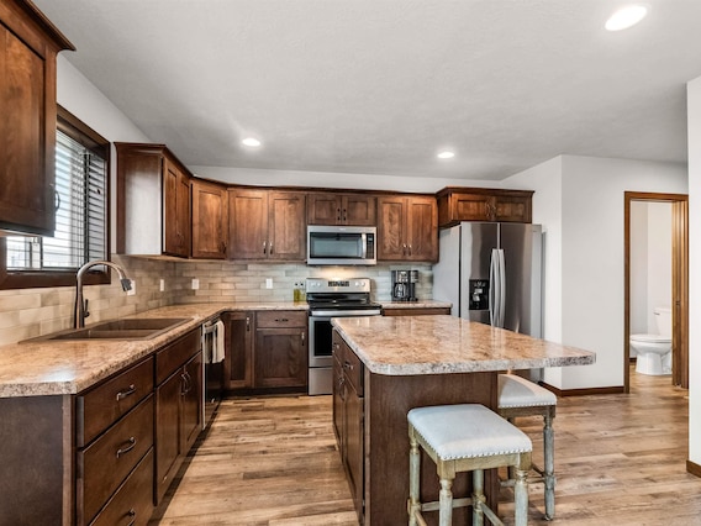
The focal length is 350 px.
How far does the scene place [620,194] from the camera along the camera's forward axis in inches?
149

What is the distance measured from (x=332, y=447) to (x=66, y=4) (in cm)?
293

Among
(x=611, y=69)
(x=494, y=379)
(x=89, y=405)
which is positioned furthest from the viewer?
(x=611, y=69)

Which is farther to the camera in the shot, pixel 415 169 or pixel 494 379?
pixel 415 169

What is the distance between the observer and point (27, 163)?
4.12ft

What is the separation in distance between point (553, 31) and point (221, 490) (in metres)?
3.06

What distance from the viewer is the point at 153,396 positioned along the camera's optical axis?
170 cm

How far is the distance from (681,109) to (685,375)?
2.88m

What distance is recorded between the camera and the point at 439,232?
433 cm

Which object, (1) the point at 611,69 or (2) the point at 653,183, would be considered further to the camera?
(2) the point at 653,183

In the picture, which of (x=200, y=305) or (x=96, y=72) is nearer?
(x=96, y=72)

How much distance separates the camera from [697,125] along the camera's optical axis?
2254 mm

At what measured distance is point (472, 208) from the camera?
13.2ft

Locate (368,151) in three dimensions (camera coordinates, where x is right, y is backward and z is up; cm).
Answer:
(18, -356, 113)

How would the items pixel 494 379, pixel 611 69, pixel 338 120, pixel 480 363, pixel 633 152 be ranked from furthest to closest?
1. pixel 633 152
2. pixel 338 120
3. pixel 611 69
4. pixel 494 379
5. pixel 480 363

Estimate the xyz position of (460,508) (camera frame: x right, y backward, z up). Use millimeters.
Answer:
(493, -1576, -1098)

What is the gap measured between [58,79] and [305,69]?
1365 millimetres

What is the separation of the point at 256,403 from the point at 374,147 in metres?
2.78

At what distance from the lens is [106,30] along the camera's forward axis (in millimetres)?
1735

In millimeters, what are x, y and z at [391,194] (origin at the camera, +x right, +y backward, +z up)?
(493, -4215, 823)

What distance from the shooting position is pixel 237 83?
7.33 ft

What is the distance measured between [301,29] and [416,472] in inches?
83.1

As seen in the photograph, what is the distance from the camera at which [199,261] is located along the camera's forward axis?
12.5 ft
